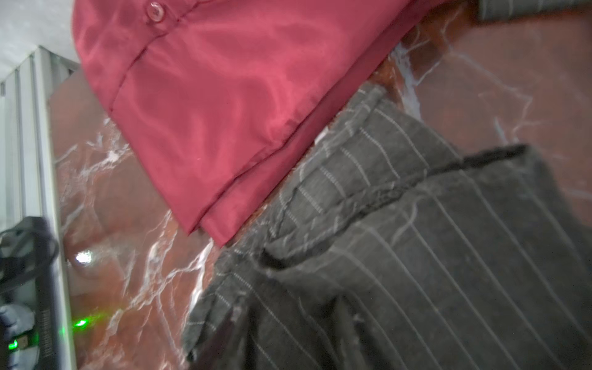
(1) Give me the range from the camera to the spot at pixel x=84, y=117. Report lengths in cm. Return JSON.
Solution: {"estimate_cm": 21.1}
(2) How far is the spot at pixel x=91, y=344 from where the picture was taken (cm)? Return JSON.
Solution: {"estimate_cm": 15.5}
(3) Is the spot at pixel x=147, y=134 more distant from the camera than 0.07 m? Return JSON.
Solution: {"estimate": true}
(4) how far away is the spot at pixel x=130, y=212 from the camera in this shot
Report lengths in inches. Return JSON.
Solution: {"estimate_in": 6.6}
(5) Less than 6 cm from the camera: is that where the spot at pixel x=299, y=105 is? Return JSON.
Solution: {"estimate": false}
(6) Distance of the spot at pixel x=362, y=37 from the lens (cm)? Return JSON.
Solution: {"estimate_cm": 9.2}
